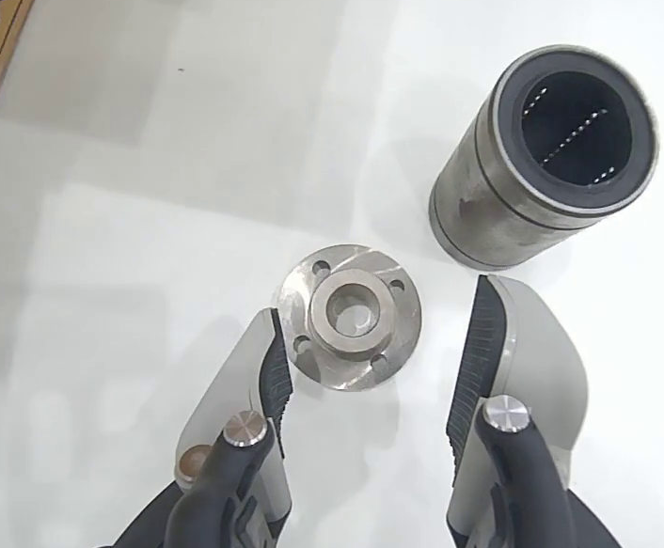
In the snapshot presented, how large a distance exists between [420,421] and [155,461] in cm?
10.0

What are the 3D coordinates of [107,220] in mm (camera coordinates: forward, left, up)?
(188, 87, 19)

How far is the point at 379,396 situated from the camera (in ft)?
0.59

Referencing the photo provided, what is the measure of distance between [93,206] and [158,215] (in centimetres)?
2.5

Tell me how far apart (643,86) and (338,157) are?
0.500 ft

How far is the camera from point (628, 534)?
17.1 cm

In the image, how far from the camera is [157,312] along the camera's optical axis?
0.598ft

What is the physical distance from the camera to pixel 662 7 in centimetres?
21.2

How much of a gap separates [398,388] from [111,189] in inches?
5.46

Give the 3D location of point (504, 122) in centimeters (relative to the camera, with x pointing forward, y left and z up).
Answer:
(12.4, -4.8, 4.1)

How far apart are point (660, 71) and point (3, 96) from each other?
0.968 ft

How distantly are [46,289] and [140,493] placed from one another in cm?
8.4

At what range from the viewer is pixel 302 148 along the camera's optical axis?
19.5 cm

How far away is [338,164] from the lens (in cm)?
19.4

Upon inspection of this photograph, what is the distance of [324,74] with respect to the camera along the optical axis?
0.20 meters

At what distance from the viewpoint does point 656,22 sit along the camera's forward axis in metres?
0.21

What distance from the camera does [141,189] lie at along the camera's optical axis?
7.50 inches

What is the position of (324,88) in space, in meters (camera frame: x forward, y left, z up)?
(0.199, 0.003, 0.078)
